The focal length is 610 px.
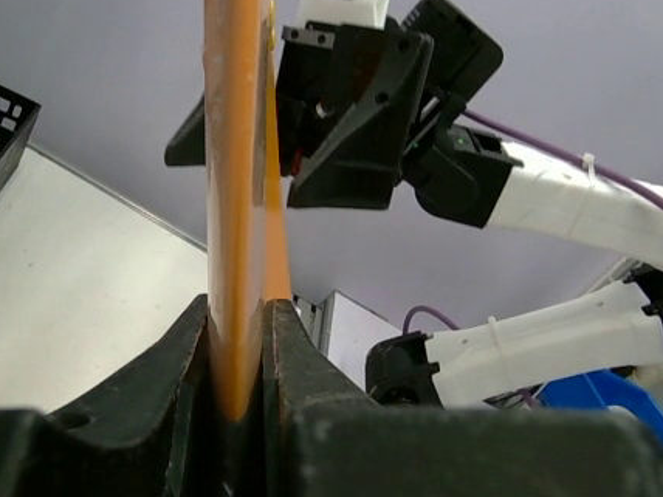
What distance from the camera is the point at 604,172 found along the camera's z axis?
0.478 meters

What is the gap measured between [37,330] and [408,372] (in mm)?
343

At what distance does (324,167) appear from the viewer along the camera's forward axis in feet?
1.046

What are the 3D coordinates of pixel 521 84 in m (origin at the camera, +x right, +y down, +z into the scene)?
(0.224, -0.195, 0.746)

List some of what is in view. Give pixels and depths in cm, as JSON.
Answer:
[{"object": "orange folder", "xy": [236, 144], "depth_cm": 9.4}]

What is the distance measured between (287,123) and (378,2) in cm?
9.1

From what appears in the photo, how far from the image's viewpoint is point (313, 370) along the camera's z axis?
96 millimetres

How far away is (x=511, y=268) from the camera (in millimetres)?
883

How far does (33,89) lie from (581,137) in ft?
2.310

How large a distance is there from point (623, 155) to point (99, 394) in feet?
2.685

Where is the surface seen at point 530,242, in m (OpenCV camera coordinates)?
(0.270, -0.009, 0.864)

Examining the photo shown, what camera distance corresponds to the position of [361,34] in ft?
1.176

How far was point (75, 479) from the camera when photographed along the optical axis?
4.3 cm

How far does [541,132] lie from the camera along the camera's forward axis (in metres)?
0.775

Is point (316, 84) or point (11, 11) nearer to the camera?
point (316, 84)

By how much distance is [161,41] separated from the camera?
73.6 centimetres

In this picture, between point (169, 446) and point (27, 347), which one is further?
point (27, 347)

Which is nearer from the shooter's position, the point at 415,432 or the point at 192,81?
the point at 415,432
